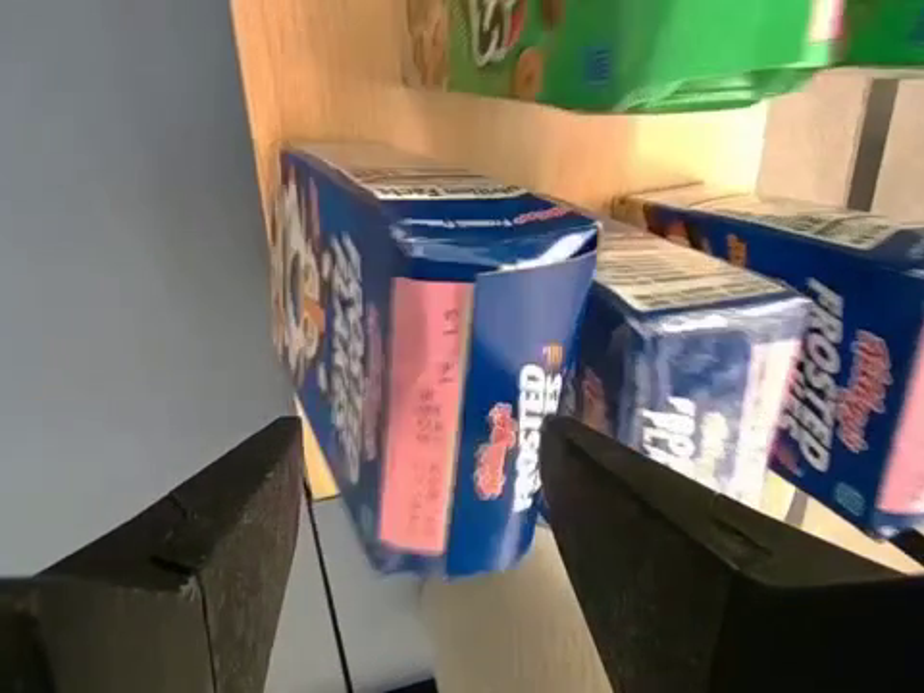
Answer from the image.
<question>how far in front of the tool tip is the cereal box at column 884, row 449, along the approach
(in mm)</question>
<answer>~40 mm</answer>
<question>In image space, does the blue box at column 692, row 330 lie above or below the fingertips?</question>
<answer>above</answer>
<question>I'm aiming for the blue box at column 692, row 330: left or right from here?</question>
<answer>right</answer>
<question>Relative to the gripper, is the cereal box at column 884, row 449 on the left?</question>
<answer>no</answer>
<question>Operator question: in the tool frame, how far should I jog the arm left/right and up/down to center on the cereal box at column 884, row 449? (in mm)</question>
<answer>right: 116 mm and down: 23 mm</answer>
